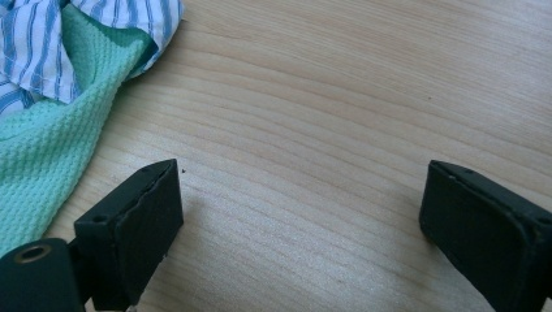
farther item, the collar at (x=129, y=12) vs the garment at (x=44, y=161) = the collar
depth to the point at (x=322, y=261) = 90 mm
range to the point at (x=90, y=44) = 123 mm
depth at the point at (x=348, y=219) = 97 mm
